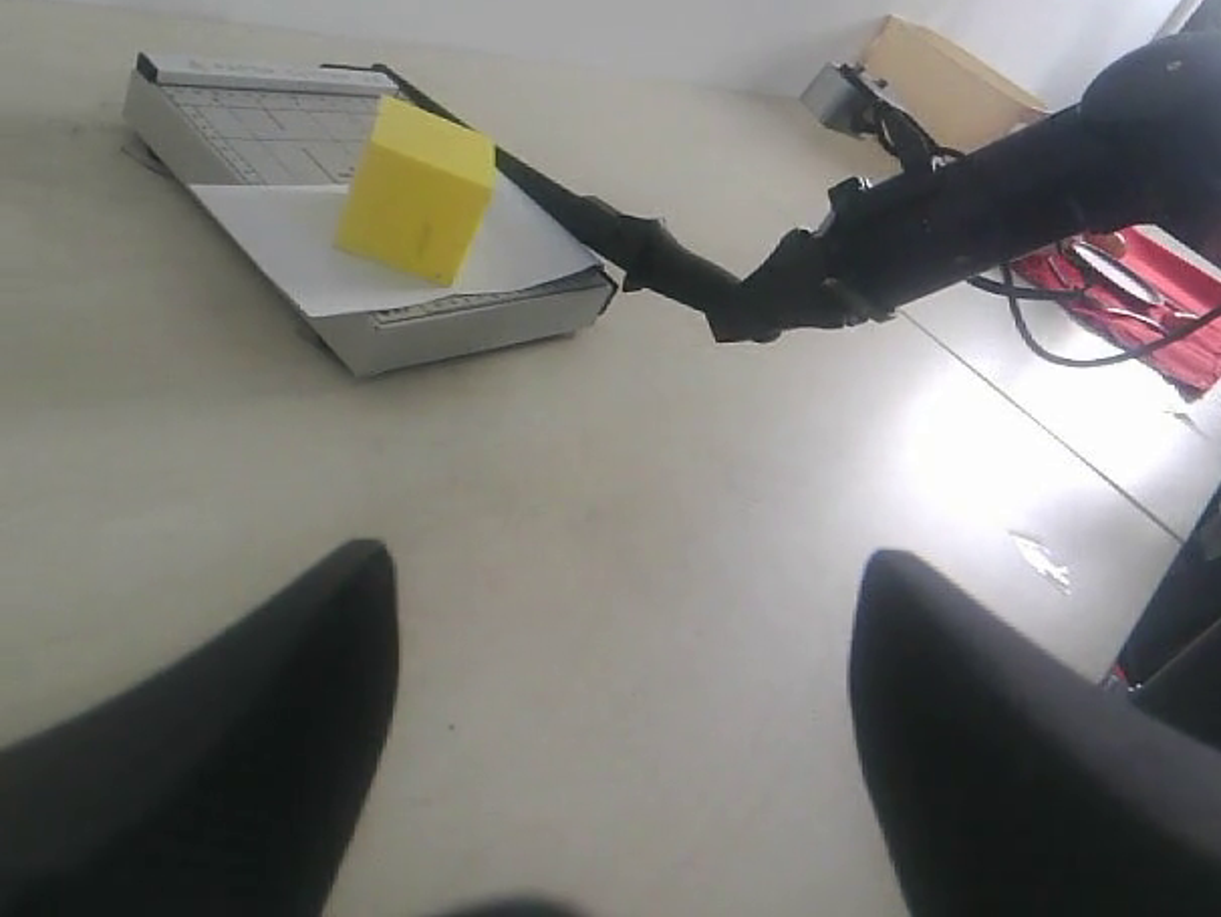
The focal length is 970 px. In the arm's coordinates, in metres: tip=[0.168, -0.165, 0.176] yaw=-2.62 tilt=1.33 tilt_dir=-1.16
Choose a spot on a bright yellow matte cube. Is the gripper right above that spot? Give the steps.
Bright yellow matte cube: pixel (428, 170)
Spot straight below the gripper: below the picture
Gap right in the picture ≈ -0.046 m
Gap up in the picture ≈ 0.346 m
Picture right, in the arm's axes = (cos(yaw), sin(yaw)) = (cos(-2.62), sin(-2.62)) = (-0.867, -0.498)
Picture up, in the arm's axes = (-sin(yaw), cos(yaw)) = (0.498, -0.867)
Move = gap right × picture right + gap up × picture up = -0.046 × (-0.867, -0.498) + 0.346 × (0.498, -0.867) = (0.212, -0.277) m
Target = tip + move = (0.168, -0.165) + (0.212, -0.277) = (0.380, -0.442) m
Distance to move = √(0.212² + (-0.277)²) = 0.349 m
Lined up (within 0.02 m)? 0.349 ≥ 0.02, so no
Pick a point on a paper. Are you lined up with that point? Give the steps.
Paper: pixel (279, 222)
Spot straight below the gripper: below the picture
Gap right in the picture ≈ -0.100 m
Gap up in the picture ≈ 0.347 m
Picture right, in the arm's axes = (cos(yaw), sin(yaw)) = (cos(-2.62), sin(-2.62)) = (-0.867, -0.498)
Picture up, in the arm's axes = (-sin(yaw), cos(yaw)) = (0.498, -0.867)
Move = gap right × picture right + gap up × picture up = -0.100 × (-0.867, -0.498) + 0.347 × (0.498, -0.867) = (0.260, -0.251) m
Target = tip + move = (0.168, -0.165) + (0.260, -0.251) = (0.428, -0.416) m
Distance to move = √(0.260² + (-0.251)²) = 0.361 m
Lined up (within 0.02 m)? 0.361 ≥ 0.02, so no
